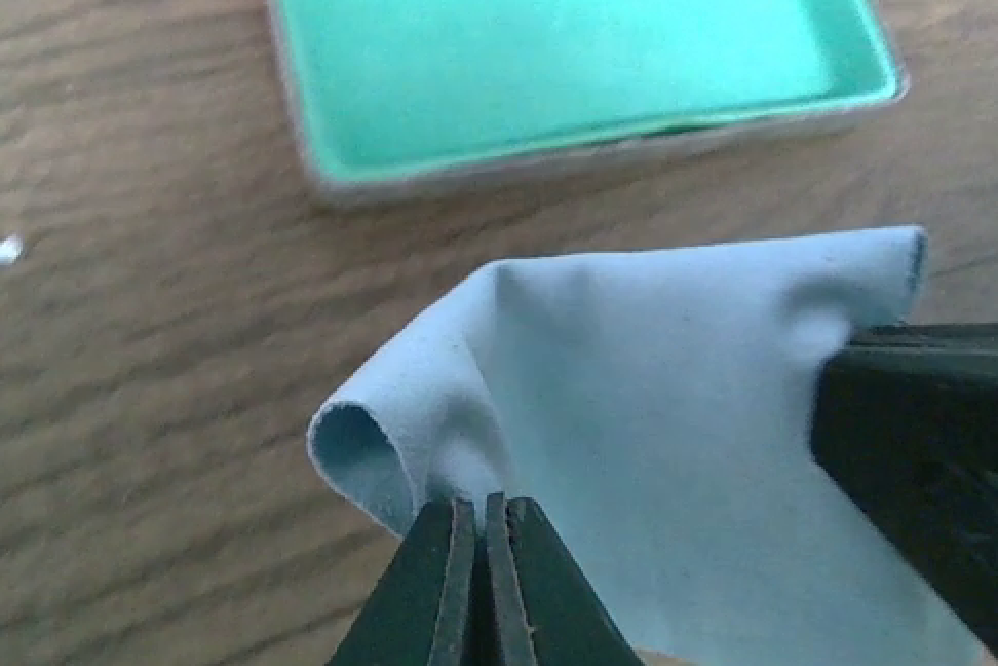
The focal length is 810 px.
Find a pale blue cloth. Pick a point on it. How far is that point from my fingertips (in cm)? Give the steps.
Where the fingertips would meet: at (481, 547), depth ≈ 9.5 cm
Pale blue cloth: at (629, 391), depth ≈ 11.6 cm
Forward = object depth − fingertip depth = 11.6 − 9.5 = 2.1 cm
Right of the fingertips ≈ 2.1 cm
Down from the fingertips ≈ -1.5 cm
Distance = √(forward² + right² + down²) = √(2.1² + 2.1² + (-1.5)²) = 3.3 cm
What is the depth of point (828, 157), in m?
0.223
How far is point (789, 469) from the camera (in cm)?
10.7
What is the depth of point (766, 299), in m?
0.102
